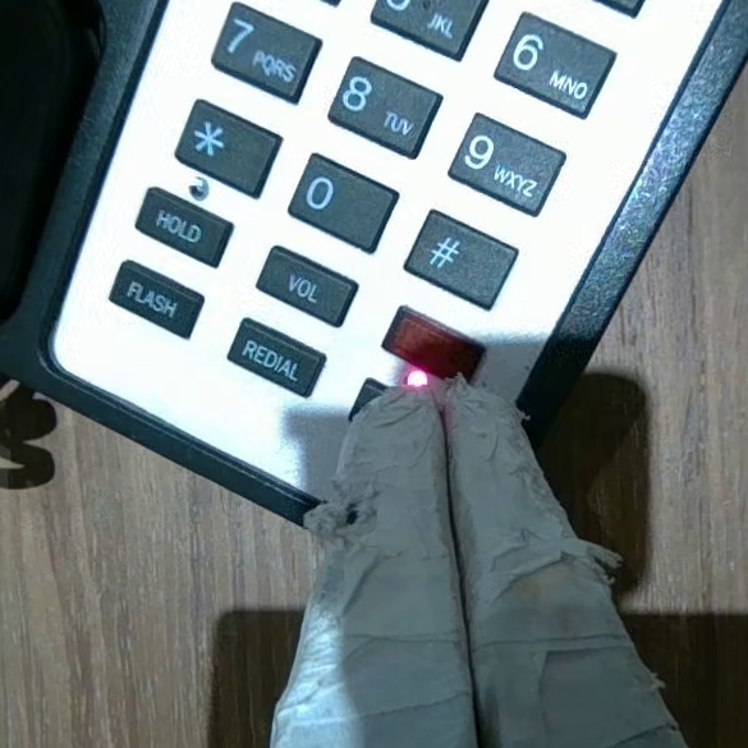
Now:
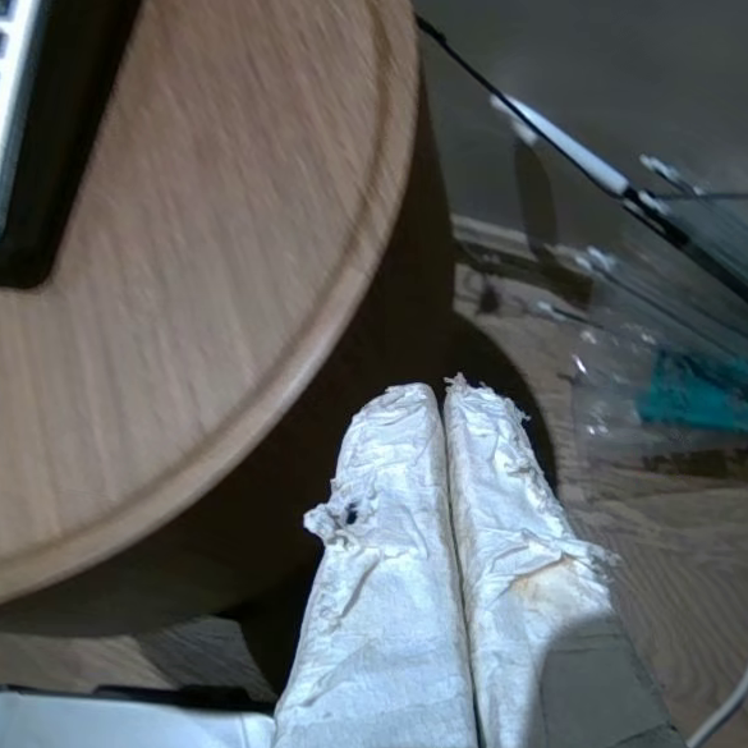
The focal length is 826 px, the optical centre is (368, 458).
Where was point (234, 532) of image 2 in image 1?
out of view
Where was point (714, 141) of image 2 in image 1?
out of view
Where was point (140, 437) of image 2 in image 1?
out of view
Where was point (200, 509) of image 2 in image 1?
out of view
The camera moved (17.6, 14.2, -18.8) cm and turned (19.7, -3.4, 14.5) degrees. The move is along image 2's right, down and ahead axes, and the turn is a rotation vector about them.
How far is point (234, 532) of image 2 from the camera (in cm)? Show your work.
In image 1: out of view, so can't triangulate
Depth by eye: about 34.0 cm
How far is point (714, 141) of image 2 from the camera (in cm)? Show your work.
In image 1: out of view, so can't triangulate
Depth by eye: about 60.3 cm
